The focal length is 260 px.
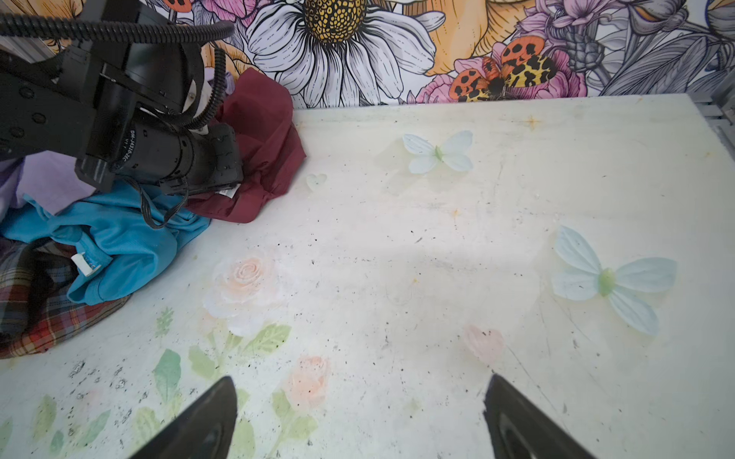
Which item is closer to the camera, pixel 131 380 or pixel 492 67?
pixel 131 380

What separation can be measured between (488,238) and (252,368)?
0.29 m

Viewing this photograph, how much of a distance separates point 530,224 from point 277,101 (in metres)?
0.40

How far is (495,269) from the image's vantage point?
0.28m

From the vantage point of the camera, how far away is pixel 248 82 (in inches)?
15.96

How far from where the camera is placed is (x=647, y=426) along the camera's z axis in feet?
0.66

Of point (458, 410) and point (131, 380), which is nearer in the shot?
point (458, 410)

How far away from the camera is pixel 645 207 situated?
29.0 centimetres

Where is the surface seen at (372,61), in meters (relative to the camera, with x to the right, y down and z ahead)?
(0.020, -0.286, 0.432)

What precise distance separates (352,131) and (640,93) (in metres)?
0.45

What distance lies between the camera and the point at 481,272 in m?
0.28

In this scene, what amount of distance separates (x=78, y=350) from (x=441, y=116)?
0.58 metres

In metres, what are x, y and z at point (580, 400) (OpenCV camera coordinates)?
(0.186, 0.124, 0.215)

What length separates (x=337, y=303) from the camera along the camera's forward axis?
292 mm

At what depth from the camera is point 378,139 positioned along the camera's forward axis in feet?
1.37

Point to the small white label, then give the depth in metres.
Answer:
(227, 192), 0.345 metres

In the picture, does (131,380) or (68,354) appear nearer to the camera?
(131,380)

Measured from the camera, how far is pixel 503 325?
253 mm
